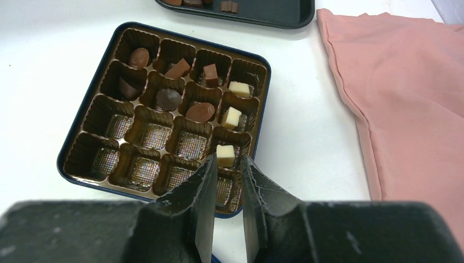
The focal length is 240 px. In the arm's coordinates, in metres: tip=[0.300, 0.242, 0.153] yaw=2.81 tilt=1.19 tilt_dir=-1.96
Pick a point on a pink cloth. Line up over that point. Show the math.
Pink cloth: pixel (396, 54)
Going straight down, the gripper lands at: (211, 181)
Gap right in the picture: about 0.257 m
Gap up in the picture: about 0.176 m
Picture right, in the arm's axes = (cos(yaw), sin(yaw)) = (cos(2.81), sin(2.81)) = (-0.946, 0.326)
Picture up, in the arm's axes = (-sin(yaw), cos(yaw)) = (-0.326, -0.946)
Move = gap right * picture right + gap up * picture up = 0.257 * (-0.946, 0.326) + 0.176 * (-0.326, -0.946) = (-0.300, -0.083) m
Target = tip + move = (0.300, 0.242) + (-0.300, -0.083) = (0.000, 0.159) m
Length of the move = sqrt((-0.300)^2 + (-0.083)^2) = 0.311 m
Already lined up (within 0.02 m)? 0.311 >= 0.02, so no
